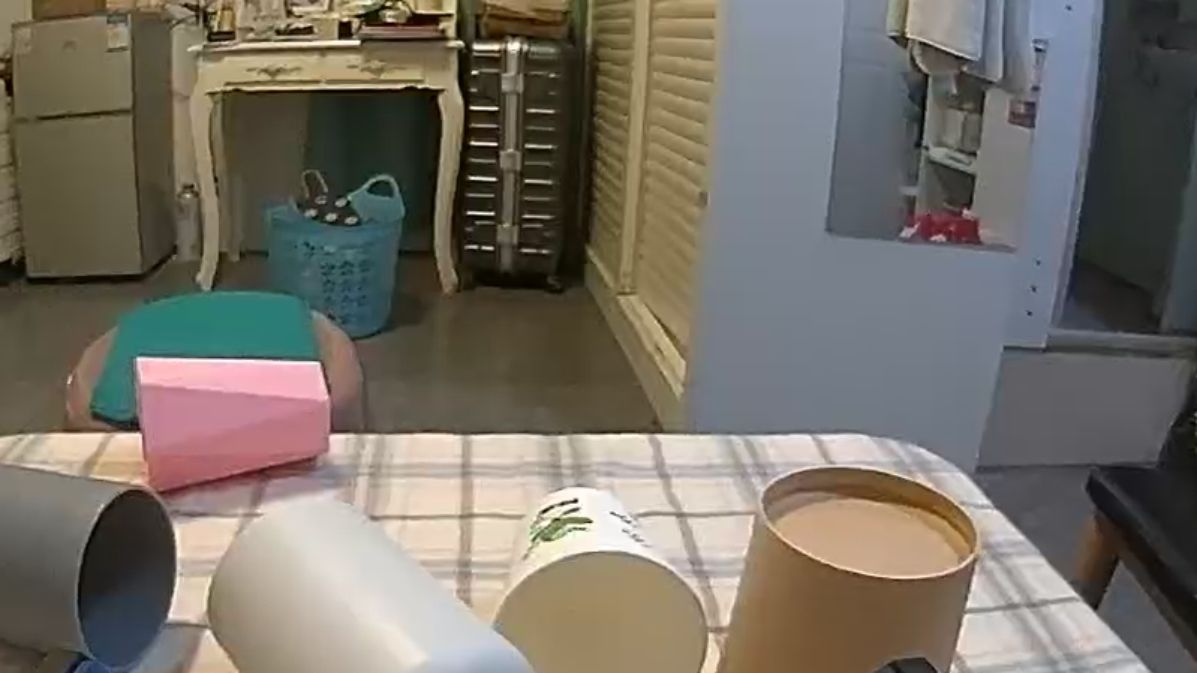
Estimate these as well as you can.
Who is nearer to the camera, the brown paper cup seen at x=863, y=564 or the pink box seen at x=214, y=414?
the brown paper cup

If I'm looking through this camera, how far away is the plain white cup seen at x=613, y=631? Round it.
0.29 m

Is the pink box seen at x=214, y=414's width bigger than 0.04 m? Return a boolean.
true

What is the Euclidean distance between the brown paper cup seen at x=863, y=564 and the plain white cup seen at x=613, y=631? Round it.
0.08 m

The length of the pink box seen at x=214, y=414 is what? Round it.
0.10 m

